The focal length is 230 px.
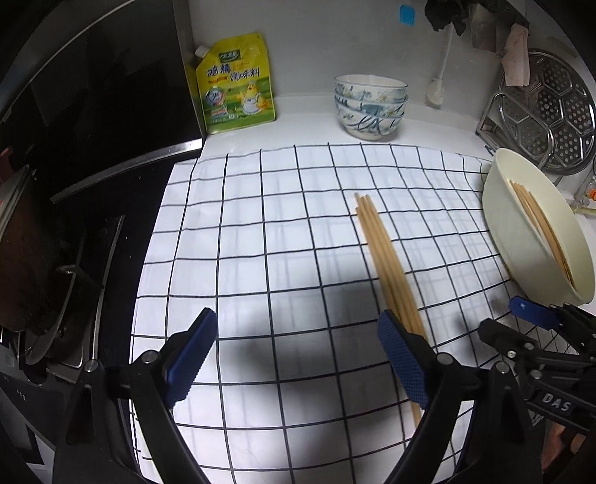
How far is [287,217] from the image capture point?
241 mm

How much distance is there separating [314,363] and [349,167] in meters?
0.24

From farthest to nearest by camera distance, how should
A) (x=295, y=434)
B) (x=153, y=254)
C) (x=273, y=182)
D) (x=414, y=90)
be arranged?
(x=414, y=90), (x=273, y=182), (x=153, y=254), (x=295, y=434)

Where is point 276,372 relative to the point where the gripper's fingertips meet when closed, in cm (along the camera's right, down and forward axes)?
(-1.6, 6.2, 3.0)

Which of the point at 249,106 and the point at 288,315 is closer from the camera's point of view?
the point at 288,315

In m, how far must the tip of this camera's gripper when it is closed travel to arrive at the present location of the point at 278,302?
0.07

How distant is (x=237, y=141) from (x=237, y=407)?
1.175ft

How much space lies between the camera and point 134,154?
12.15 inches

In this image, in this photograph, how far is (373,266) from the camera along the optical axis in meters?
0.21

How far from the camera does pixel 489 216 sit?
22.8cm

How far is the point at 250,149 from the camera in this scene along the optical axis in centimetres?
29.5

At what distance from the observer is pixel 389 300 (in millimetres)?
191

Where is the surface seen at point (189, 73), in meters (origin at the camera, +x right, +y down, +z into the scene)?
(-0.163, -0.265, 0.238)

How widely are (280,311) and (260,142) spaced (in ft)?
0.88

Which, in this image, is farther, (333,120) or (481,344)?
(333,120)

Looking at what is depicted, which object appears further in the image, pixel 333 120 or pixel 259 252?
pixel 333 120

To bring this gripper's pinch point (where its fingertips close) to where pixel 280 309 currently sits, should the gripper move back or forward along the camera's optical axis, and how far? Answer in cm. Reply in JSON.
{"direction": "forward", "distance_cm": 5.8}

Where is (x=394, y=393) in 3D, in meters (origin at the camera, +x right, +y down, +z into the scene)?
(0.080, 0.118, 0.148)

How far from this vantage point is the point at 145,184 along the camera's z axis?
286mm

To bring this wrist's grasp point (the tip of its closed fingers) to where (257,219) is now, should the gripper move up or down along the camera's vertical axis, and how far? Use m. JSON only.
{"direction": "up", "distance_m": 0.067}

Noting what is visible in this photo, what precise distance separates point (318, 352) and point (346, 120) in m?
0.32

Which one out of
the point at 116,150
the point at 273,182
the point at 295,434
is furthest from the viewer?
the point at 116,150

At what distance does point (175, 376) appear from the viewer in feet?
0.21

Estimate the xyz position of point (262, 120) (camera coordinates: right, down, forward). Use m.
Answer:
(-0.063, -0.230, 0.355)

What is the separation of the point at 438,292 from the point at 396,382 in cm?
9.9

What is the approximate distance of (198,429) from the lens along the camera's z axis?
0.13 meters

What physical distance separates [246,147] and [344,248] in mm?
224
